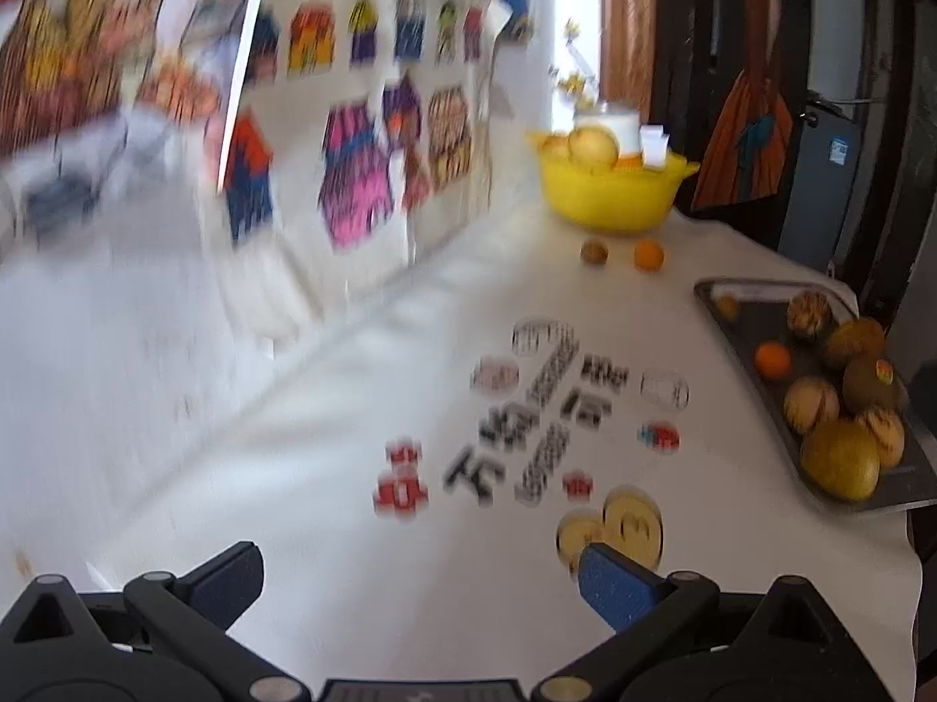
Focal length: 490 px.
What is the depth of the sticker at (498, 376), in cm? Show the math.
Real span ≈ 3.3 cm
Edge pixels: (473, 373), (519, 380)
Span in the image = √((519 − 473)² + (380 − 373)²) = 47 px
Depth = focal length × real span ÷ span in the image = 490 × 3.3 ÷ 47 = 34.4 cm
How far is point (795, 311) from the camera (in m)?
0.35
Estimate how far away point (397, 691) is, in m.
0.06
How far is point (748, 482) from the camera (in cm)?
26.0
